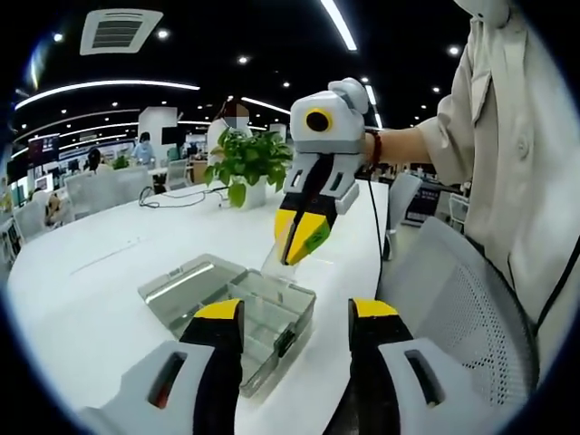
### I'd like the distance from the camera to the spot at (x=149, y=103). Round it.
344 cm

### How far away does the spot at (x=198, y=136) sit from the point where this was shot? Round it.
499 cm

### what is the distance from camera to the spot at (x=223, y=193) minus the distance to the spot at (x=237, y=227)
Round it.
41 cm

